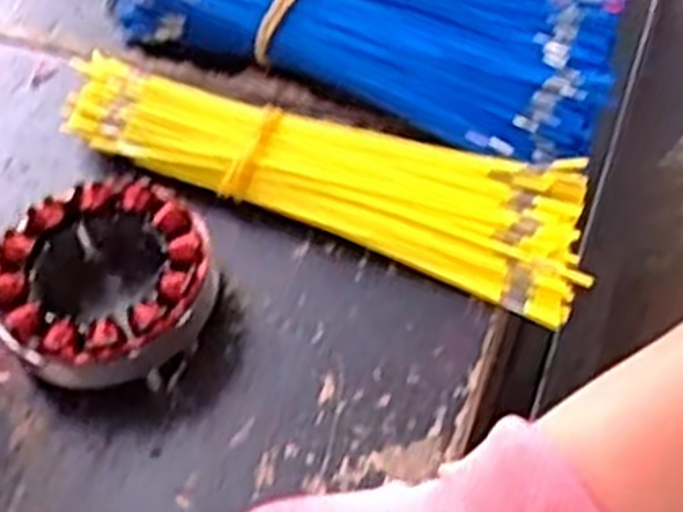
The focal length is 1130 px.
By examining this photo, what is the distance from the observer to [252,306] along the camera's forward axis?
0.473 meters

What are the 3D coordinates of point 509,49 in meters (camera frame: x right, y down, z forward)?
(0.077, -0.095, 0.513)

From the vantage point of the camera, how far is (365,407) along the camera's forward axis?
17.19 inches

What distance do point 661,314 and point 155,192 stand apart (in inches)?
10.30

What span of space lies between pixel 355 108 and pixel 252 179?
0.069 meters

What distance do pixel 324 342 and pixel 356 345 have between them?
13 mm

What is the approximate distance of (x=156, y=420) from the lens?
44.5 cm

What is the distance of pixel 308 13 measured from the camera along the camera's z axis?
534 mm

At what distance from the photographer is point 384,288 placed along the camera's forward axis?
47.2 cm

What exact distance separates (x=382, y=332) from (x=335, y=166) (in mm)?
79

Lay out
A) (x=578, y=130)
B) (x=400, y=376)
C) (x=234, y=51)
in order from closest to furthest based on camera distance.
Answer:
(x=400, y=376) < (x=578, y=130) < (x=234, y=51)

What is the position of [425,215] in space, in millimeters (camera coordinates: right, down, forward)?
(35, -17, 473)

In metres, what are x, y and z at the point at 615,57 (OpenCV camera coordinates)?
(0.125, -0.090, 0.507)

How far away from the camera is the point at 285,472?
424 mm

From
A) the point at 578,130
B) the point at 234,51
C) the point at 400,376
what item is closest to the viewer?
the point at 400,376

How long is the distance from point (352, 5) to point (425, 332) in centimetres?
17.2

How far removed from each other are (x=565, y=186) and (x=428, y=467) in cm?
14.1

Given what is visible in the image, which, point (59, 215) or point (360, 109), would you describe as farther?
point (360, 109)

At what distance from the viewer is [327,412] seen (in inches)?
17.23

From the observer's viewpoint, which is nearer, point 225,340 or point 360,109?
point 225,340

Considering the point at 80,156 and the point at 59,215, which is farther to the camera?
the point at 80,156

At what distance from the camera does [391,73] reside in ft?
1.691

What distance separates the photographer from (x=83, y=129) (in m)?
0.515
